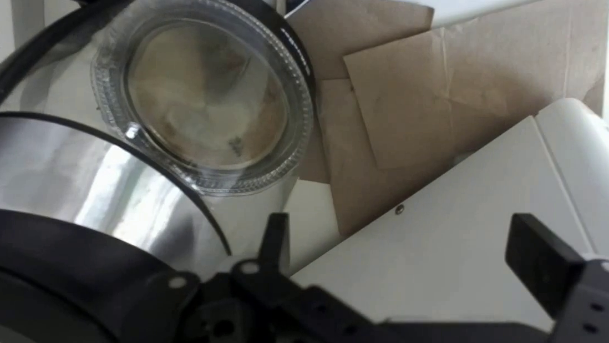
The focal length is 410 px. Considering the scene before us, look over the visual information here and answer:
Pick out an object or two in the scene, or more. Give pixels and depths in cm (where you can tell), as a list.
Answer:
- brown paper (495, 75): 27.5 cm
- glass kettle (111, 175)
- microwave (434, 258): 26.4 cm

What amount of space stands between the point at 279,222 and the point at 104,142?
71mm

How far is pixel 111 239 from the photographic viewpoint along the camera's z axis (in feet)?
0.46

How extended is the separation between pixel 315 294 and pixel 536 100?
25.6cm

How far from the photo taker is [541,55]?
10.29 inches

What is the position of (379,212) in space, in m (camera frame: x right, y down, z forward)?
(0.067, 0.037, 0.364)

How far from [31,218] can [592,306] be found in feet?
0.52

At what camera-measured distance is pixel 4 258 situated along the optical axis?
12.7 cm

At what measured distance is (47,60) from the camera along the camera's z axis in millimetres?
187

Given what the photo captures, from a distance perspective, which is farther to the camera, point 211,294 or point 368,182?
point 368,182

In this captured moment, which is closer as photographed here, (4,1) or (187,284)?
(187,284)

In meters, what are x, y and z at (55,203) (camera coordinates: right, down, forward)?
(-0.082, 0.011, 0.138)

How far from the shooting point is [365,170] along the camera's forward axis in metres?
0.34

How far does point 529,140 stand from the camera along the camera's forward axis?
10.19 inches

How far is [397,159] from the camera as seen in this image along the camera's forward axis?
0.33 m

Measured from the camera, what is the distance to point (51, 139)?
149 millimetres

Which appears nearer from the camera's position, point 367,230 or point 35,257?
point 35,257

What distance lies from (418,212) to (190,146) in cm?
17.8
